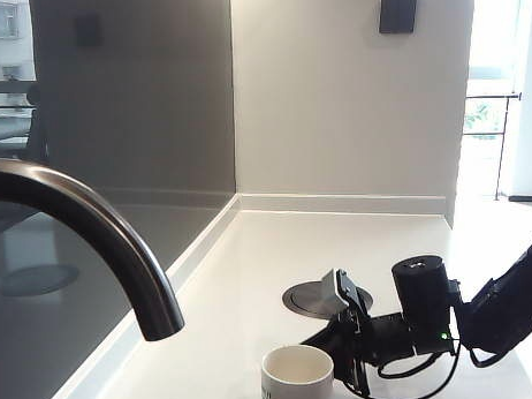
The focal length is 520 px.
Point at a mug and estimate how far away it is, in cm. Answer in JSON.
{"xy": [297, 370], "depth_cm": 66.2}
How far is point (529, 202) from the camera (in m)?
3.237
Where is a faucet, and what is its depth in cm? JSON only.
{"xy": [33, 186], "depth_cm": 28.4}
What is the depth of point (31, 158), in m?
0.633
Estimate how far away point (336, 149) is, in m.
1.535
